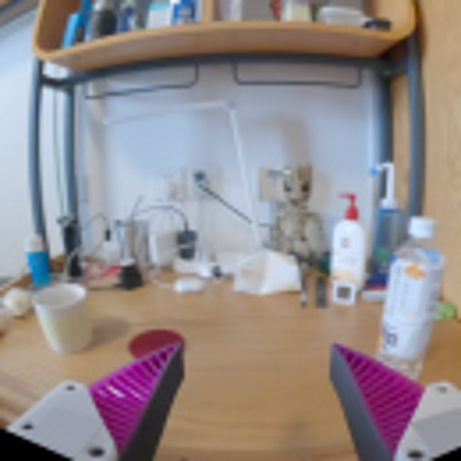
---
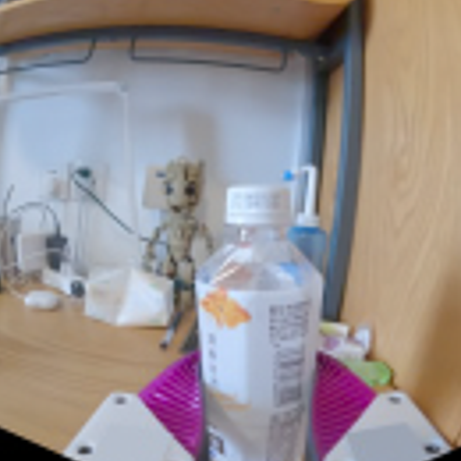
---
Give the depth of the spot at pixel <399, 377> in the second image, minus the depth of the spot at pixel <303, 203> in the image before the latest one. -0.349 m
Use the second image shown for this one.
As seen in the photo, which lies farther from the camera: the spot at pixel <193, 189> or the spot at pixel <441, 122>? the spot at pixel <193, 189>
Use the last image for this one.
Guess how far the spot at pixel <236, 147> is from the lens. 0.632 m
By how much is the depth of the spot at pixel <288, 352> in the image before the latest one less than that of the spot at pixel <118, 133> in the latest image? 0.203 m
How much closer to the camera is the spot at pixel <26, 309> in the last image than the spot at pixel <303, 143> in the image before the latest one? 0.350 m
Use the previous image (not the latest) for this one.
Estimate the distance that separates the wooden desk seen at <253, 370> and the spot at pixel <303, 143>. 0.575 m
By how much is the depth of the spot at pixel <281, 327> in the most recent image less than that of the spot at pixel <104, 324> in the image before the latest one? 0.392 m
